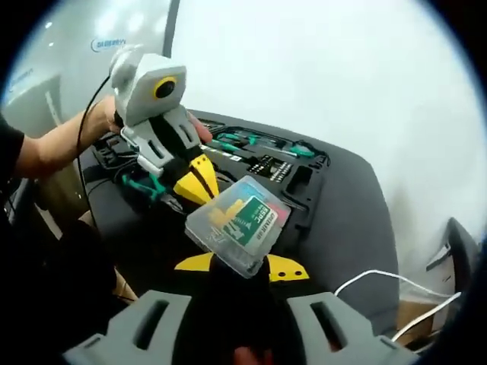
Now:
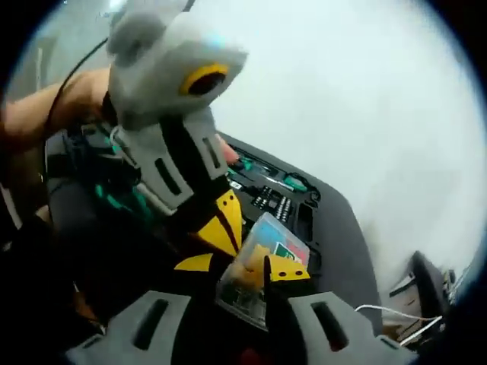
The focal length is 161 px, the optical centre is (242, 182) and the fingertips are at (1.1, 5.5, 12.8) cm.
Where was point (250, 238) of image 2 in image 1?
[225, 191]
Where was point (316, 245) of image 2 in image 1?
[306, 200]
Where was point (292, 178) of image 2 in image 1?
[298, 145]
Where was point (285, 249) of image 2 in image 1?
[260, 201]
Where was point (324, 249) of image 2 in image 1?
[318, 205]
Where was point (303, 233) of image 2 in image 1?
[296, 191]
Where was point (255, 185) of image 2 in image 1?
[255, 156]
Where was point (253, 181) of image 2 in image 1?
[254, 152]
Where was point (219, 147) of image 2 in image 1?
[192, 129]
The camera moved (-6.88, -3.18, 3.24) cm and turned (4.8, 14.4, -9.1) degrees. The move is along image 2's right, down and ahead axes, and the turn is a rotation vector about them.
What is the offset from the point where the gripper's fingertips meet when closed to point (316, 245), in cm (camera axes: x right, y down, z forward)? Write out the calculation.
In image 1: (306, 200)
Lens distortion: too large to triangulate
Depth ≈ 18.0 cm
Right of the camera ≈ 9.4 cm
Down from the camera ≈ 8.1 cm
Offset = (right, down, depth) - fingertips = (9.4, 8.1, 18.0) - (1.1, 5.5, 12.8) = (8.3, 2.6, 5.2) cm
If I closed now, would that point be between the fingertips? no
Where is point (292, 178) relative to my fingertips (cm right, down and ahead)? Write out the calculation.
In image 1: (298, 145)
Lens distortion: small
With the camera's turn undone = (298, 145) rotated by (-4.8, -14.4, 9.1) degrees = (259, 166)
Disparity in x = 259 - 292 = -33 px
Pixels from centre = 259 - 242 = 17 px
Depth = (focal length × move right - pixels from centre × move ahead) / disparity = (161 × (-6.88) - 17 × 3.24) / (-33) = (-1107.68 - 55.08) / (-33) = -1162.76 / (-33) = 35.2 cm
Right of the camera ≈ 11.3 cm
Down from the camera ≈ -0.8 cm
Offset = (right, down, depth) - fingertips = (11.3, -0.8, 35.2) - (1.1, 5.5, 12.8) = (10.2, -6.3, 22.4) cm
If I closed now, would that point be between the fingertips? no
